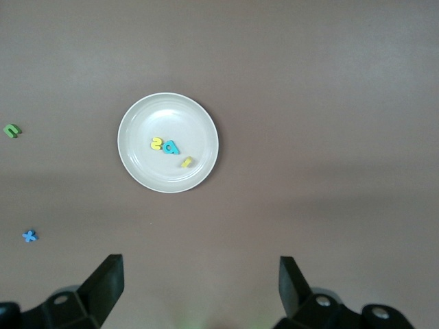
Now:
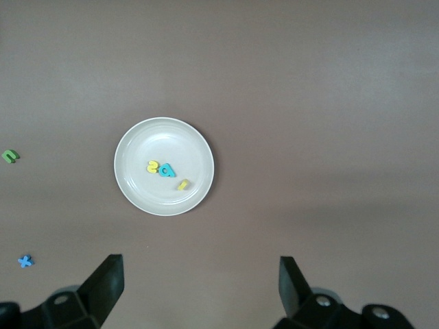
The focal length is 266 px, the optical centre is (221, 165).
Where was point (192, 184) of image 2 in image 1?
[196, 161]
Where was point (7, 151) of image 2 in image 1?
[8, 125]
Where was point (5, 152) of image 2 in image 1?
[7, 126]
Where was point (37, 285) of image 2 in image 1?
[41, 260]
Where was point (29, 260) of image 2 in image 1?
[33, 235]
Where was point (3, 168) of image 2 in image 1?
[4, 142]
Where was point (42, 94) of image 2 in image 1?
[43, 67]
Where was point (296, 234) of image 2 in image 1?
[299, 213]
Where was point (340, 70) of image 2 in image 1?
[349, 47]
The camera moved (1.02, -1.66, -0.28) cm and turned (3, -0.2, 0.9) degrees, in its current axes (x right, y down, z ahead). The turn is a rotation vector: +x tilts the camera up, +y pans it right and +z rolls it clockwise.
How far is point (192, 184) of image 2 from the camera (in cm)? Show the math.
Same point in image 1: (196, 161)
Lens distortion: small
Without the rotation = (196, 161) rotated by (-3, 0.2, -0.9) degrees = (197, 175)
Parallax in y = 175 - 184 = -9 px, too small to triangulate
Estimated depth: about 54.7 cm
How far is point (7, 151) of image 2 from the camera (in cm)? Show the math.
Same point in image 1: (8, 125)
Lens distortion: small
Without the rotation = (8, 125) rotated by (-3, 0.2, -0.9) degrees = (10, 143)
Parallax in y = 143 - 151 = -8 px, too small to triangulate
Estimated depth: about 54.3 cm
